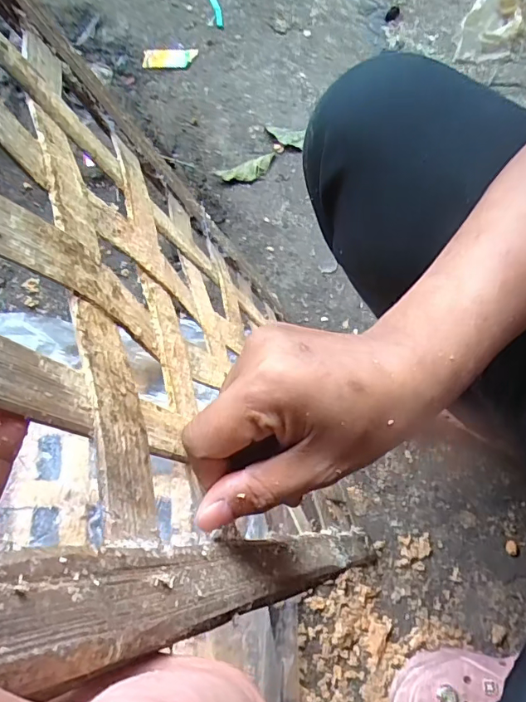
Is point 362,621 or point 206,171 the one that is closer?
point 362,621

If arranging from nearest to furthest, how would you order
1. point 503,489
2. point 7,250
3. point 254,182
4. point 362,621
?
point 7,250 → point 362,621 → point 503,489 → point 254,182

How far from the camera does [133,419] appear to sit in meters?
0.19

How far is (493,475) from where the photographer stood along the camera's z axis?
1.957ft

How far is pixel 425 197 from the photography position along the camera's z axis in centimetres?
43.0

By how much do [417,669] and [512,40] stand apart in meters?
1.00

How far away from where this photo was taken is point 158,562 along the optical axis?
162 millimetres

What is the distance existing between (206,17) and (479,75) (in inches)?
21.56

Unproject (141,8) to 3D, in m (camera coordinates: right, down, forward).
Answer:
(-0.248, -0.698, 1.011)

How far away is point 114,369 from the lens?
0.19 m

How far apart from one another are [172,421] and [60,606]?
0.11 meters

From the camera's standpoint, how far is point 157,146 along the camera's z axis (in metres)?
0.82

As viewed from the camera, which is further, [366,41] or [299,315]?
[366,41]

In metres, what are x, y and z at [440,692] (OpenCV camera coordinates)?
(0.165, 0.317, 0.460)

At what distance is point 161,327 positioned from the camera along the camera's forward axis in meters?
0.27

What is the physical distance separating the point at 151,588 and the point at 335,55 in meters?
1.04

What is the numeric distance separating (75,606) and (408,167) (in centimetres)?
40.3

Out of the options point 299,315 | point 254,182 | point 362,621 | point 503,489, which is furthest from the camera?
point 254,182

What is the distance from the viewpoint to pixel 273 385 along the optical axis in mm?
194

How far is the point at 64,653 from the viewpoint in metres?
0.11

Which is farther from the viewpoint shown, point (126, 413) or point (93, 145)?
point (93, 145)

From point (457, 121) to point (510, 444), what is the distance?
0.39 metres

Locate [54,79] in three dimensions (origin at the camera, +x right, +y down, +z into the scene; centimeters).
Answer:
(-11.7, -15.3, 27.9)
